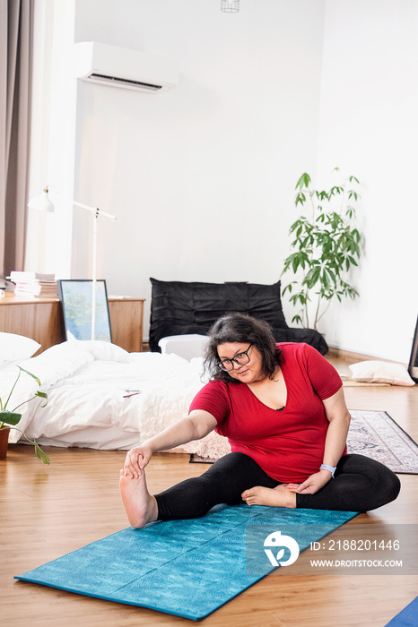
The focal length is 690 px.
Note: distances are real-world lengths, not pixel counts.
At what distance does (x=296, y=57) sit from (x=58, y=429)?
5147 millimetres

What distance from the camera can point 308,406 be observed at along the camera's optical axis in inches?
93.7

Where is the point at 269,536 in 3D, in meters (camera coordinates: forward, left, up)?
(2.23, -0.20, -0.72)

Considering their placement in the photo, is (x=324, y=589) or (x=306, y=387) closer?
(x=324, y=589)

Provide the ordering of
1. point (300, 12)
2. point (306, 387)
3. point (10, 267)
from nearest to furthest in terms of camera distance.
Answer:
point (306, 387) < point (10, 267) < point (300, 12)

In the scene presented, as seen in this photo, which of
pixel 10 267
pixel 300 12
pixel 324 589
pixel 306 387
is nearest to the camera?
pixel 324 589

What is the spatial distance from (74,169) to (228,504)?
4.07 meters

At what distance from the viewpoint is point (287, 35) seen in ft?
22.8

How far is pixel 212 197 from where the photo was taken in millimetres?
6711

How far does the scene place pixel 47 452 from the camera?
3219mm

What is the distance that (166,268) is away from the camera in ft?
21.3

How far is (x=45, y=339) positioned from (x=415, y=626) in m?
3.88

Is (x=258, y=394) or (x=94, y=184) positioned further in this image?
(x=94, y=184)

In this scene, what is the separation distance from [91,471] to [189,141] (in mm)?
4245

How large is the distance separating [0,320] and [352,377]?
110 inches

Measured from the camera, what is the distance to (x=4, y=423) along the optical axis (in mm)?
2975

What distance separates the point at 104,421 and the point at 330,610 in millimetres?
1709

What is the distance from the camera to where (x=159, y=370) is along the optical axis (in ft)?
13.0

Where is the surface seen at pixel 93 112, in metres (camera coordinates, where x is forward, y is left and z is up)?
(5.96, 0.99, 1.73)

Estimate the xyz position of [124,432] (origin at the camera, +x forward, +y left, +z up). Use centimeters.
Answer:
(332, 41, -57)

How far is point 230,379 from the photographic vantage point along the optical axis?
7.86ft

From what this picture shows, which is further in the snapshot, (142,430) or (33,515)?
(142,430)

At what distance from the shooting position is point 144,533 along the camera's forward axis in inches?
87.5
